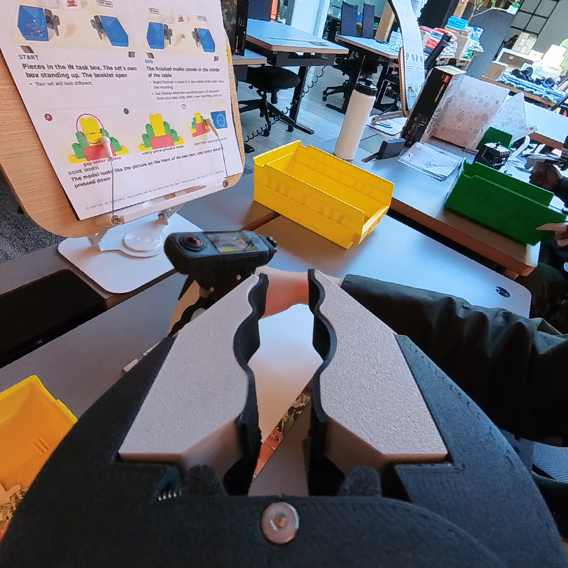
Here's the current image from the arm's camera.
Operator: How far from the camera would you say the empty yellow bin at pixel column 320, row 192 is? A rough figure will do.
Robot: 67 cm
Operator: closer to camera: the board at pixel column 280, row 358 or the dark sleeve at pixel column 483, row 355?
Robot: The dark sleeve
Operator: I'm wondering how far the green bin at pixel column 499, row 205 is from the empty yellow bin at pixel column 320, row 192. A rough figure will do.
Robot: 54 cm
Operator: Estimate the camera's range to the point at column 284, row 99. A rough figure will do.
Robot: 386 cm
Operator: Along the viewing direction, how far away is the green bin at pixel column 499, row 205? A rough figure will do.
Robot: 85 cm
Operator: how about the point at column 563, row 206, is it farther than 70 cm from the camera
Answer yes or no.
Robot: Yes
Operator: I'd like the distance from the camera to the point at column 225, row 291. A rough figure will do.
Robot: 38 cm
